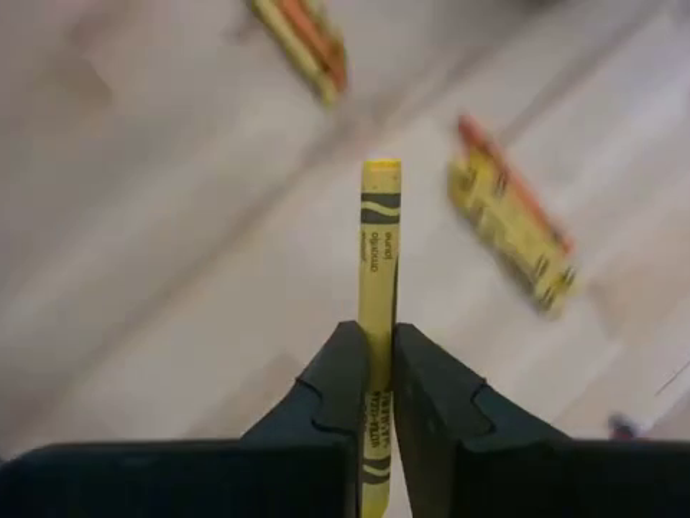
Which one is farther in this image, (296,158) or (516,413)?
(296,158)

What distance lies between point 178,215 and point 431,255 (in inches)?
4.95

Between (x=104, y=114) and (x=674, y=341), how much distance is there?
325 millimetres

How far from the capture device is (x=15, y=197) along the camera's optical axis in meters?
0.203

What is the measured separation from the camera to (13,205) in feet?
0.665

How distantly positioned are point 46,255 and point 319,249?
0.124 metres

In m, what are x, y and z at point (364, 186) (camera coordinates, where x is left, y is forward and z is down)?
(-0.004, 0.098, -0.015)

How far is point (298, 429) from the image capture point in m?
0.060

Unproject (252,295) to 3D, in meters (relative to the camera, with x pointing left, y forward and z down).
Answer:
(0.045, 0.223, 0.018)

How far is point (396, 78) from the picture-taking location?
0.235 m

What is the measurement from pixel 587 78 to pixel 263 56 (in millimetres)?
175

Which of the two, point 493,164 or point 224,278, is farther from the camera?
point 493,164

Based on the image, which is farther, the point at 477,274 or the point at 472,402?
the point at 477,274

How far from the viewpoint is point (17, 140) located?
0.202 metres

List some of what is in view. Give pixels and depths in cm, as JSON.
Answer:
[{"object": "yellow crayon", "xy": [378, 245], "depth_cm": 9.8}]

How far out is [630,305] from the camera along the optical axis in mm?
262

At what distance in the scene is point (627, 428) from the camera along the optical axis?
262 mm

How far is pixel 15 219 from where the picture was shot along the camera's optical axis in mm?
203
